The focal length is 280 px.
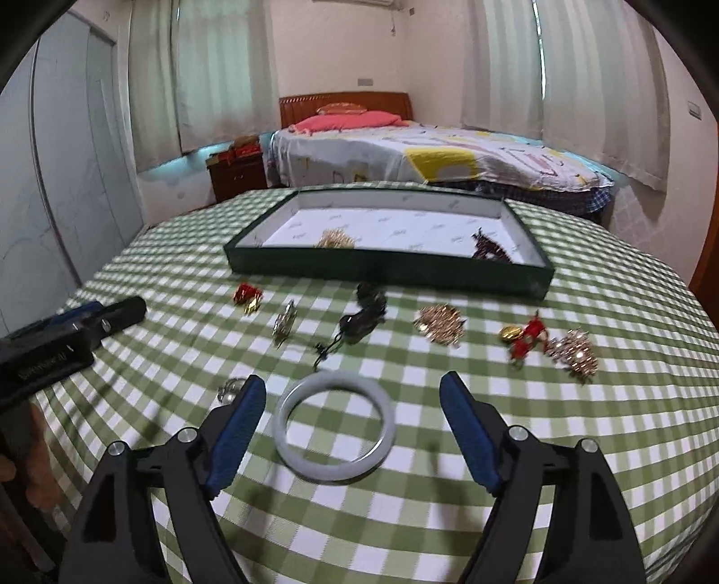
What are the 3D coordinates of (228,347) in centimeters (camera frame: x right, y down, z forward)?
(-9.6, 3.1, 20.0)

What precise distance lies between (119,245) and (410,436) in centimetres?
222.0

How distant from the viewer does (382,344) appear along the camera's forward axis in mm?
193

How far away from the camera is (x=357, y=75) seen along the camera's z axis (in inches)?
79.08

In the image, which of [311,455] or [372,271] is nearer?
[311,455]

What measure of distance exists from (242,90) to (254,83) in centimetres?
11.9

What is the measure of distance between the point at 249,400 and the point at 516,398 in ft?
0.502

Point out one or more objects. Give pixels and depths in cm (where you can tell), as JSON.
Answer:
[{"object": "pale grey jade-like ring bangle", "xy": [335, 430]}, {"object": "dark green tray", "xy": [387, 270], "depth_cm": 23.7}]

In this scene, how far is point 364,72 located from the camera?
201.0 cm

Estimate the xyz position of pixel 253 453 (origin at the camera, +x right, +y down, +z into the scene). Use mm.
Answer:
(-55, 82, 132)

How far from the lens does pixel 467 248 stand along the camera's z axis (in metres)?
0.292

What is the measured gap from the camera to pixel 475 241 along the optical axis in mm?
306

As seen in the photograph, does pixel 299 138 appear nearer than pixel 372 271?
No

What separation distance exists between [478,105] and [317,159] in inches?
59.81

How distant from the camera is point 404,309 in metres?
0.220

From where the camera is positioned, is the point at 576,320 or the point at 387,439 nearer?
the point at 387,439

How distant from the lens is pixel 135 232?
1.757m

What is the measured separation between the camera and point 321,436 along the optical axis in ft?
0.463
